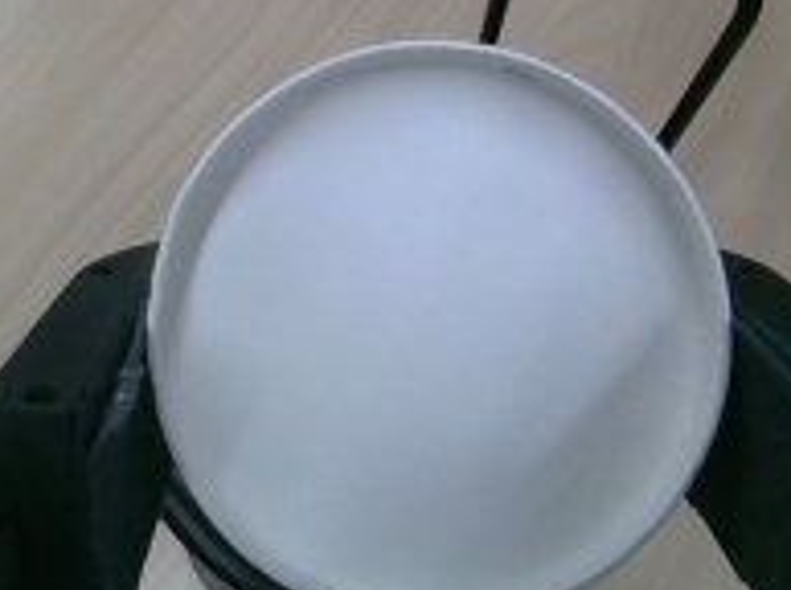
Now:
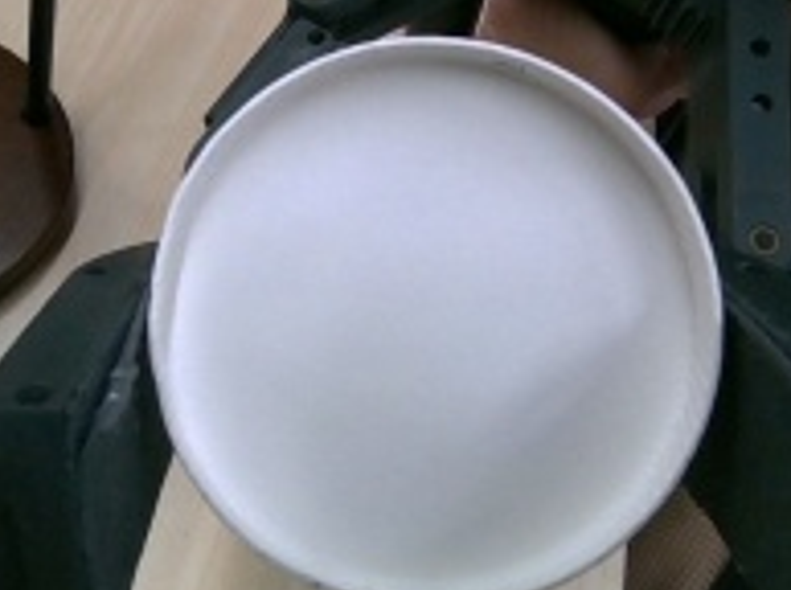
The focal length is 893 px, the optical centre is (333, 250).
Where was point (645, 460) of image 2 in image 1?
moved
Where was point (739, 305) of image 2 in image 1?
on the gripper
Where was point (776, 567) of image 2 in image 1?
on the gripper
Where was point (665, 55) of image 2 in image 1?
out of view
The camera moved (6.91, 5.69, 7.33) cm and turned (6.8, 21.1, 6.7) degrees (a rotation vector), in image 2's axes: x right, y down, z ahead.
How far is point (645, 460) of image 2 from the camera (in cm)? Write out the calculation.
Match in image 1: it moved, so can't triangulate
Depth by eye: about 7.6 cm
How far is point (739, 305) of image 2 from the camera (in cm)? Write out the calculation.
Match in image 1: it moves with the camera, so can't triangulate
Depth by eye: about 7.6 cm
